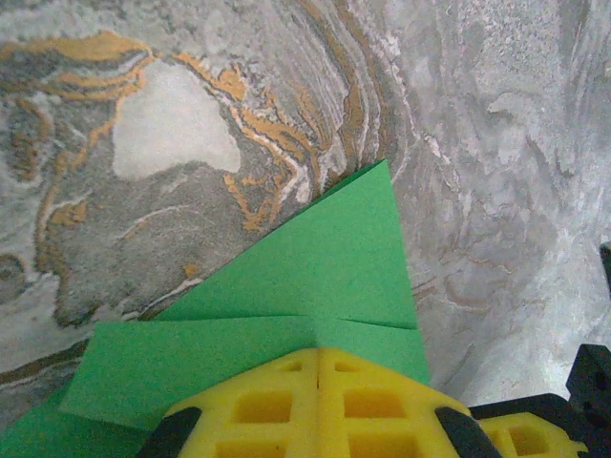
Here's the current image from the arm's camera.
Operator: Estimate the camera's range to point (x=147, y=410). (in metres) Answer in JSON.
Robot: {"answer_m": 0.060}
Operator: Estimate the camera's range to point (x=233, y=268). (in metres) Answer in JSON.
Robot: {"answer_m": 0.071}
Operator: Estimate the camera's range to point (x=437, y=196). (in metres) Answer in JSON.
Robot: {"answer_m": 0.117}
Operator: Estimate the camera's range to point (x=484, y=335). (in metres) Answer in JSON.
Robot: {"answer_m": 0.170}
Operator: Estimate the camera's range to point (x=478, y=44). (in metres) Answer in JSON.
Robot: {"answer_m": 0.115}
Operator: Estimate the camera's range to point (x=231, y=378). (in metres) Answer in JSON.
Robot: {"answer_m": 0.074}
